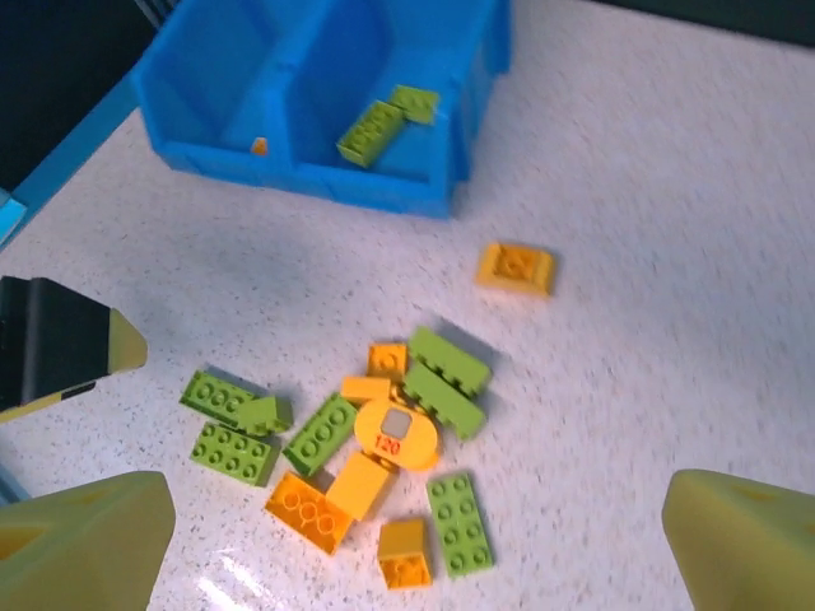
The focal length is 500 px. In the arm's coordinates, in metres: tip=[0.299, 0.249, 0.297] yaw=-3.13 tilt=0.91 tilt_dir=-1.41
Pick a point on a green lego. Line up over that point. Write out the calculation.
Green lego: at (465, 546)
Where the gripper would land: (491, 530)
Error right in the picture ≈ -0.018 m
Error up in the picture ≈ -0.010 m
Picture right, in the arm's axes = (cos(yaw), sin(yaw)) = (cos(-3.13), sin(-3.13)) = (-1.000, -0.012)
Picture up, in the arm's axes = (-sin(yaw), cos(yaw)) = (0.012, -1.000)
Move = error right * picture right + error up * picture up = -0.018 * (-1.000, -0.012) + (-0.010) * (0.012, -1.000) = (0.018, 0.010) m
Target = tip + move = (0.299, 0.249) + (0.018, 0.010) = (0.317, 0.259) m
Length of the move = sqrt(0.018^2 + 0.010^2) = 0.021 m
Lined up already (within 0.02 m)? 0.021 >= 0.02, so no
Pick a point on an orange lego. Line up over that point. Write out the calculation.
Orange lego: at (301, 505)
Where the gripper would land: (491, 530)
Error right in the picture ≈ -0.135 m
Error up in the picture ≈ 0.018 m
Picture right, in the arm's axes = (cos(yaw), sin(yaw)) = (cos(-3.13), sin(-3.13)) = (-1.000, -0.012)
Picture up, in the arm's axes = (-sin(yaw), cos(yaw)) = (0.012, -1.000)
Move = error right * picture right + error up * picture up = -0.135 * (-1.000, -0.012) + 0.018 * (0.012, -1.000) = (0.135, -0.016) m
Target = tip + move = (0.299, 0.249) + (0.135, -0.016) = (0.434, 0.233) m
Length of the move = sqrt(0.135^2 + (-0.016)^2) = 0.136 m
Lined up already (within 0.02 m)? 0.136 >= 0.02, so no
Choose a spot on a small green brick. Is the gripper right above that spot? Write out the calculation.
Small green brick: at (224, 451)
Where the gripper would land: (491, 530)
Error right in the picture ≈ -0.201 m
Error up in the picture ≈ 0.058 m
Picture right, in the arm's axes = (cos(yaw), sin(yaw)) = (cos(-3.13), sin(-3.13)) = (-1.000, -0.012)
Picture up, in the arm's axes = (-sin(yaw), cos(yaw)) = (0.012, -1.000)
Move = error right * picture right + error up * picture up = -0.201 * (-1.000, -0.012) + 0.058 * (0.012, -1.000) = (0.202, -0.056) m
Target = tip + move = (0.299, 0.249) + (0.202, -0.056) = (0.501, 0.193) m
Length of the move = sqrt(0.202^2 + (-0.056)^2) = 0.210 m
Lined up (within 0.02 m)? 0.210 >= 0.02, so no
